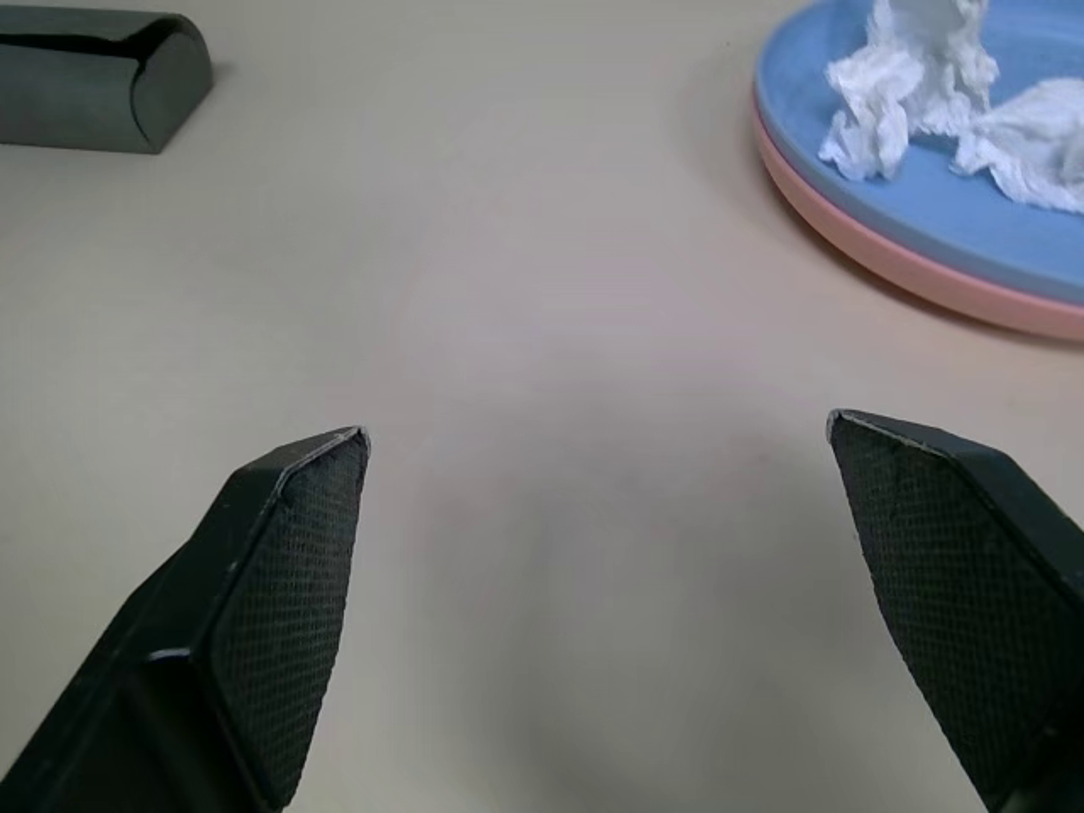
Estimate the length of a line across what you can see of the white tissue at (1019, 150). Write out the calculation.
True size: about 3.7 cm
Opposite edges: (1019, 95), (1019, 202)
Size in the image = 202 - 95 = 107 px
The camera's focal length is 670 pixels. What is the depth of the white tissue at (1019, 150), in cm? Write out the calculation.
Distance = focal length * true size / size in the image = 670 * 3.7 / 107 = 23.2 cm
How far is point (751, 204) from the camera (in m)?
0.241
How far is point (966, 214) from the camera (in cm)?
22.2
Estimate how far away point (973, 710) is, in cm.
6.8
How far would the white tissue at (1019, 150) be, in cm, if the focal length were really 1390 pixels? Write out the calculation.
Distance = focal length * true size / size in the image = 1390 * 3.7 / 107 = 48.1 cm
